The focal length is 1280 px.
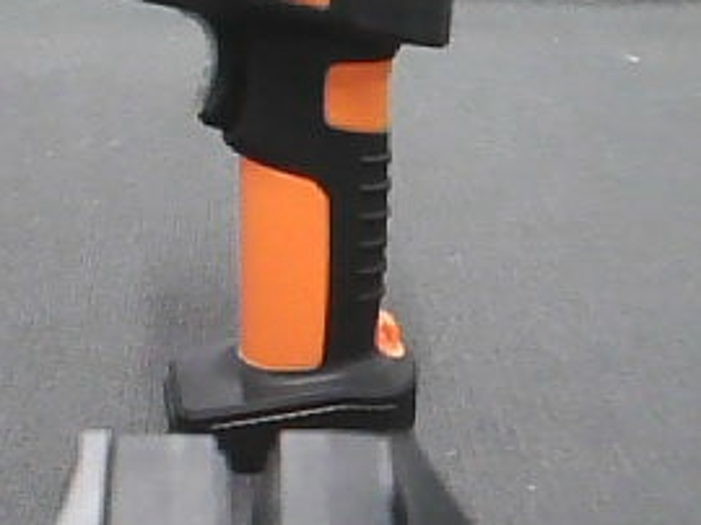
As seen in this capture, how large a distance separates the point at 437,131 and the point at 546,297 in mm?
185

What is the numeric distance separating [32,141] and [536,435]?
32.7cm

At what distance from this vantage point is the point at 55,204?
1.860 feet

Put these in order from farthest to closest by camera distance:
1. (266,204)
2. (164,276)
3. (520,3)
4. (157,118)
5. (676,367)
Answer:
1. (520,3)
2. (157,118)
3. (164,276)
4. (676,367)
5. (266,204)

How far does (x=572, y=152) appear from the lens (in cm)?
65.0

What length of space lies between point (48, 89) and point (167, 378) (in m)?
0.345

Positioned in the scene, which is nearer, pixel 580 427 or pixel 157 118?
pixel 580 427

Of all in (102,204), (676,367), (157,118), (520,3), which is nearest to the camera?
(676,367)

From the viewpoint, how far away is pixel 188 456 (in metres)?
0.112

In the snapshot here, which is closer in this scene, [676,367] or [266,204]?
[266,204]

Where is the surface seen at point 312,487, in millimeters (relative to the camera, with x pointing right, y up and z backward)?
(-3, -19, -109)

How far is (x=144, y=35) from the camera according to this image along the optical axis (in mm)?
805

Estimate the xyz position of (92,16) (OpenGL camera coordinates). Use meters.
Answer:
(-0.173, 0.164, -0.838)

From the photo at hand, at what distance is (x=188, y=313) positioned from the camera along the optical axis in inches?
18.96

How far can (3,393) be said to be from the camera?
0.427 metres

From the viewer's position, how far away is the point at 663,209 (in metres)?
0.587

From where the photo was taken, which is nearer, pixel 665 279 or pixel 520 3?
pixel 665 279

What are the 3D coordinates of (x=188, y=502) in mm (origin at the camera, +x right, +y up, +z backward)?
(-13, -20, -105)

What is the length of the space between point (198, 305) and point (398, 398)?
123 millimetres

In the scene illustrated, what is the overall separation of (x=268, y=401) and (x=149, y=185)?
0.229m

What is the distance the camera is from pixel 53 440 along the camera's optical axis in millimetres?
404

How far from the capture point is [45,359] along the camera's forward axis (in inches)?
17.57

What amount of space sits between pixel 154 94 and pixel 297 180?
360 millimetres
